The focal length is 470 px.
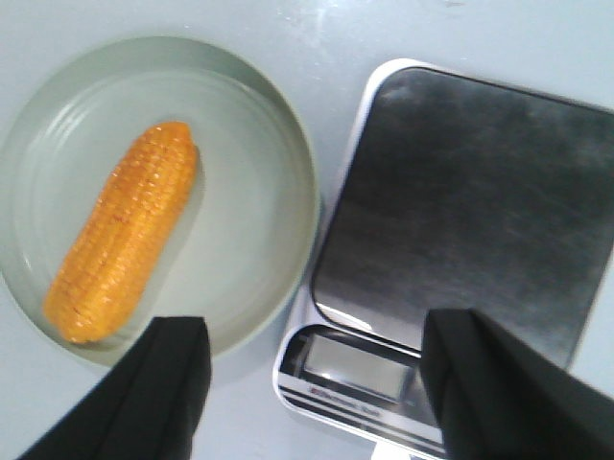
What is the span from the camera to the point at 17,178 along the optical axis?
0.290 metres

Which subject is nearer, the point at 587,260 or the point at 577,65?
the point at 587,260

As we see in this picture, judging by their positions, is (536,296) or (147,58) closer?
(536,296)

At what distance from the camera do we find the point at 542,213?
0.778ft

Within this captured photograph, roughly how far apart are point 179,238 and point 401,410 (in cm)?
16.1

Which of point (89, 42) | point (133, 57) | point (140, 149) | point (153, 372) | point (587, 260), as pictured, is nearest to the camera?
point (153, 372)

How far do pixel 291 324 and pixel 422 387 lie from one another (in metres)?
0.078

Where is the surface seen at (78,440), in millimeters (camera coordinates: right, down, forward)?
(-35, 34, 74)

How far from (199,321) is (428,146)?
0.560ft

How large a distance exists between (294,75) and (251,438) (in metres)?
0.222

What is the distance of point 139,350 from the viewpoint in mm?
99

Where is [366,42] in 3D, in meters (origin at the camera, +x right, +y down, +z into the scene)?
(0.037, -0.106, 0.284)

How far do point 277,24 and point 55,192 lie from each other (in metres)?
0.173

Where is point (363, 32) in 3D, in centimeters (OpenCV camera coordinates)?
(3.5, -11.2, 28.5)

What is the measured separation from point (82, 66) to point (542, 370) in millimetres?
286

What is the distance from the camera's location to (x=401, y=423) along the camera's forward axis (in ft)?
0.843

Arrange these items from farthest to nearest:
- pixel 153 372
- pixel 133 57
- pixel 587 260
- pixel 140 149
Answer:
1. pixel 133 57
2. pixel 140 149
3. pixel 587 260
4. pixel 153 372

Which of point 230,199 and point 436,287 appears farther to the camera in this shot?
point 230,199

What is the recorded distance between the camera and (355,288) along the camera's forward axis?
9.70 inches

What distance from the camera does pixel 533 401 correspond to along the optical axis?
0.262ft

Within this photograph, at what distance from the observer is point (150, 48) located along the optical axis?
27.5cm

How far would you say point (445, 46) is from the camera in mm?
279

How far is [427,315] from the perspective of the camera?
112mm
